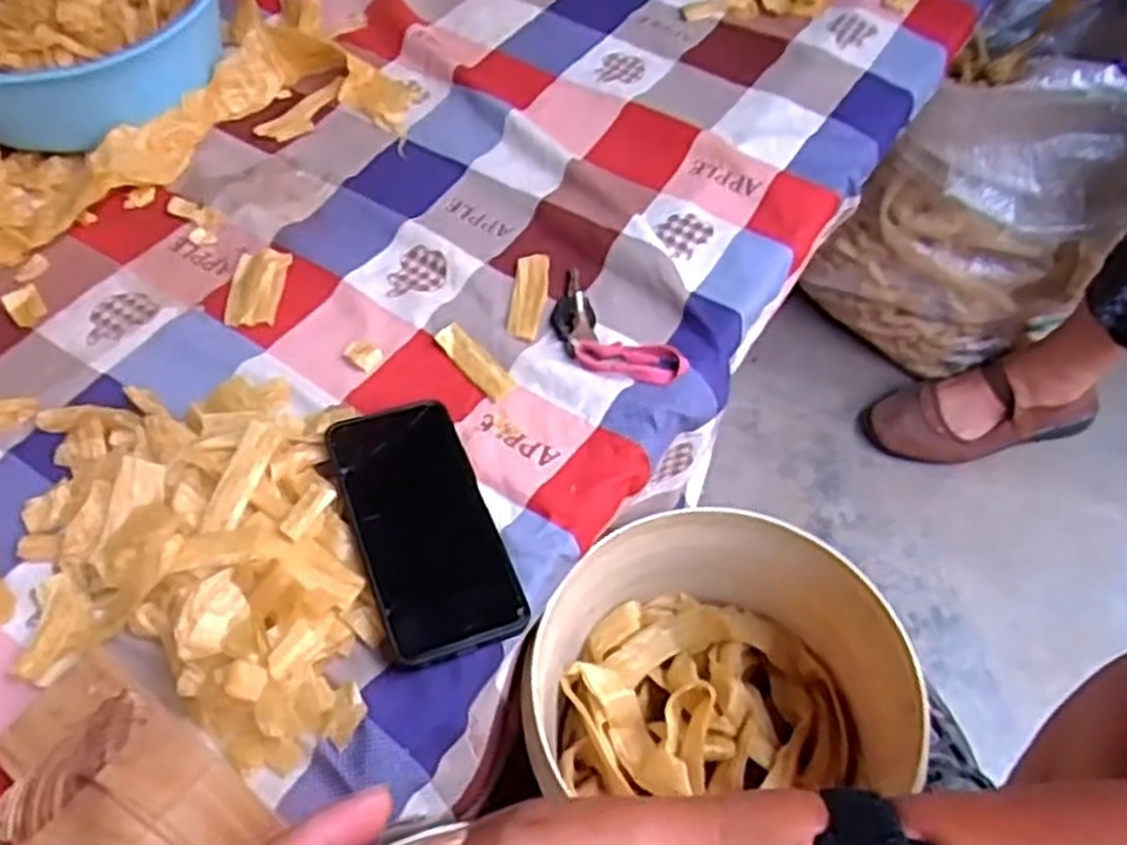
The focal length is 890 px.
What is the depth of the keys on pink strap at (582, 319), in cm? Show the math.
Opposite edges: (565, 277), (684, 372)
True span ≈ 10.3 cm
Span in the image = √((684 - 565)² + (372 - 277)²) = 152 px
Distance from the camera = focal length · true span / span in the image = 890 · 10.3 / 152 = 60.3 cm
